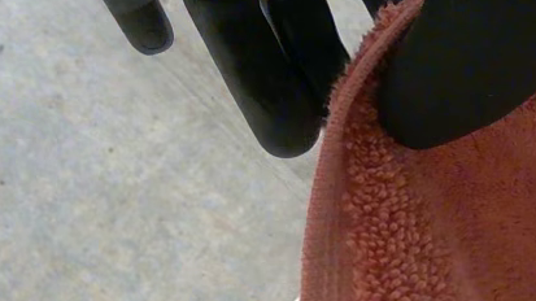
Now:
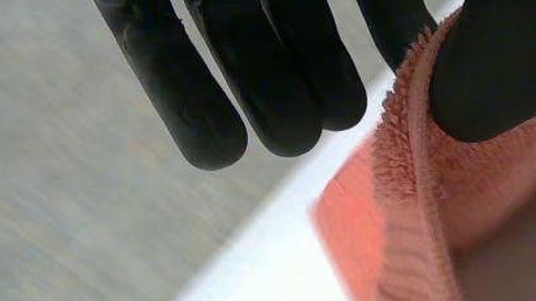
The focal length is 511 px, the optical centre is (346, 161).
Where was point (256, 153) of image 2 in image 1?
out of view
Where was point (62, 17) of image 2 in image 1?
[33, 222]
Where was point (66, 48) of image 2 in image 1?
[35, 251]
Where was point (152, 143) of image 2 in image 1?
out of view
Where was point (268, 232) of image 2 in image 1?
out of view
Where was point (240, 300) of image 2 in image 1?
out of view
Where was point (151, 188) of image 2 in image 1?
out of view
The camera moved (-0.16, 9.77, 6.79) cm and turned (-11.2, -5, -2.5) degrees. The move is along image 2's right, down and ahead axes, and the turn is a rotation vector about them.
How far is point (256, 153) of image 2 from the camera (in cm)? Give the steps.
Match in image 1: out of view, so can't triangulate
Depth ≈ 65.3 cm
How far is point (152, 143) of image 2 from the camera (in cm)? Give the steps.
Match in image 1: out of view, so can't triangulate
Depth ≈ 61.3 cm
